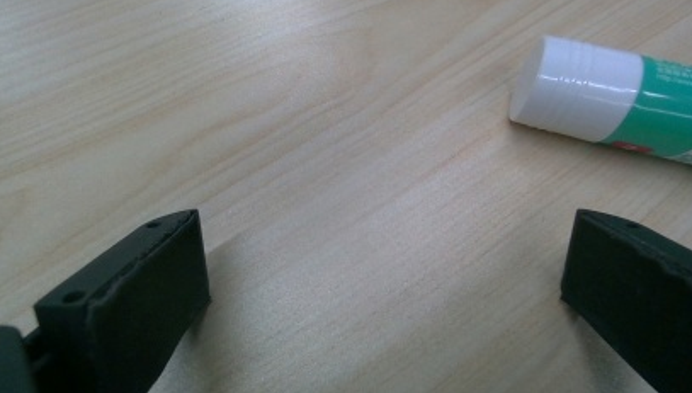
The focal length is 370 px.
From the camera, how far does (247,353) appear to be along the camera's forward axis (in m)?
0.092

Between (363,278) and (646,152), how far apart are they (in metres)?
0.093

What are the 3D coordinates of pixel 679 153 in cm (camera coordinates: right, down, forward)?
(9.6, -1.2, 10.6)

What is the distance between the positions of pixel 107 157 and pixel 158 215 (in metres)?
0.030

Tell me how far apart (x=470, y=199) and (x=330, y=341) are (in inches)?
2.25

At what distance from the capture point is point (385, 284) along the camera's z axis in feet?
0.326

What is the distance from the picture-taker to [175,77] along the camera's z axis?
0.134m

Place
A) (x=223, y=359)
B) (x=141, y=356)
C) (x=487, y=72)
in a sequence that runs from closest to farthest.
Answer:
1. (x=141, y=356)
2. (x=223, y=359)
3. (x=487, y=72)

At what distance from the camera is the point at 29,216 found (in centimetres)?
10.9

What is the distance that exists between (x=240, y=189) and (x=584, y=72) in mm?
104

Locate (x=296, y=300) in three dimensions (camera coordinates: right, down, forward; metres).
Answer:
(-0.013, 0.028, 0.098)

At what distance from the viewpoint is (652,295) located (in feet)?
0.209

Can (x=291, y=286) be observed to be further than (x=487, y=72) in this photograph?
No

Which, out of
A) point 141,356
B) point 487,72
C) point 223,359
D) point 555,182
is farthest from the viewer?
point 487,72

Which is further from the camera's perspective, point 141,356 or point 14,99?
point 14,99

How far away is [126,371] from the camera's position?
0.194 feet

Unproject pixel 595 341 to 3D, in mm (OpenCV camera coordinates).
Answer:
(64, 37, 93)

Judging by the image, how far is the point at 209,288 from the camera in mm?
99

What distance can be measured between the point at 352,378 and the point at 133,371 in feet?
0.162

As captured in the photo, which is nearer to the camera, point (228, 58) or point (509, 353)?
point (509, 353)

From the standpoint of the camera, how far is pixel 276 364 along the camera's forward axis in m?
0.091

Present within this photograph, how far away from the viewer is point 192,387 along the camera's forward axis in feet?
0.291

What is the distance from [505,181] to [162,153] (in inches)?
4.30
